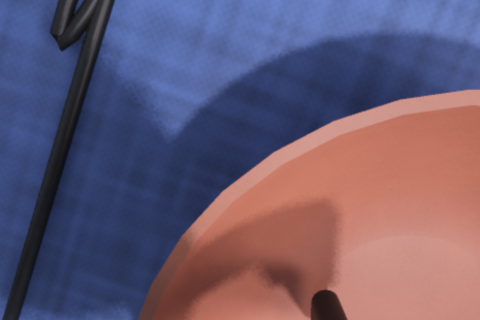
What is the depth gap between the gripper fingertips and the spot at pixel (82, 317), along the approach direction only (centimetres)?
about 1.4 centimetres
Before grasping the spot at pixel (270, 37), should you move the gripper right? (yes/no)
yes
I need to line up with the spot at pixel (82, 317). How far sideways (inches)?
0.7 inches left
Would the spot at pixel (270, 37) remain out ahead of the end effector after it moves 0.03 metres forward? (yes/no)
no
